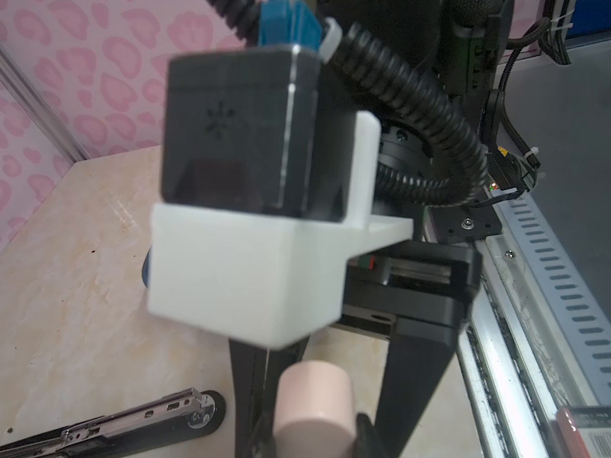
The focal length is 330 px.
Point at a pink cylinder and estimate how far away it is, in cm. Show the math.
Pixel: (312, 390)
Endpoints: (275, 438), (353, 440)
Apparent size = √((353 − 275)² + (440 − 438)²) = 78 px
Real size ≈ 2.0 cm
Depth = focal length × real size / apparent size = 330 × 2.0 / 78 = 8.5 cm
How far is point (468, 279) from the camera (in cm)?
11.3
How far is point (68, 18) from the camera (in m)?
0.596
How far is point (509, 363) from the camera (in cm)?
28.6
